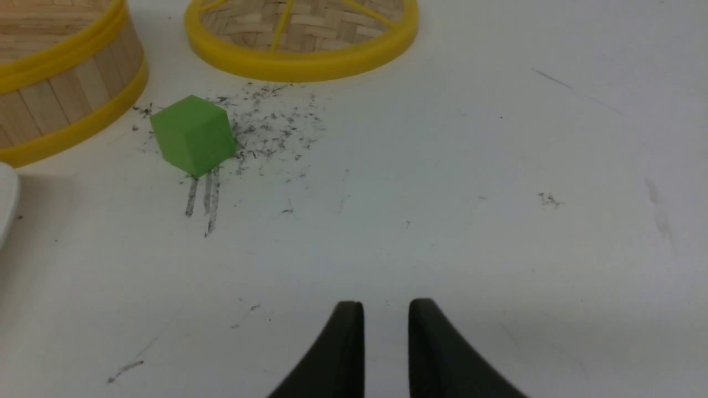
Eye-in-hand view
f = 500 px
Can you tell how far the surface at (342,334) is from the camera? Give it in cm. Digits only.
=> 9.6
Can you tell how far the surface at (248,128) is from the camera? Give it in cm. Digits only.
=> 36.4
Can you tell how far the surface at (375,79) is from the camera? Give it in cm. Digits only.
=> 40.7
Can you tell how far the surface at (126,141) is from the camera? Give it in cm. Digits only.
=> 35.4
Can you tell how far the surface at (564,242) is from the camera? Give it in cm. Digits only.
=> 28.2
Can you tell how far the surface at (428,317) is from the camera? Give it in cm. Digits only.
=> 10.4
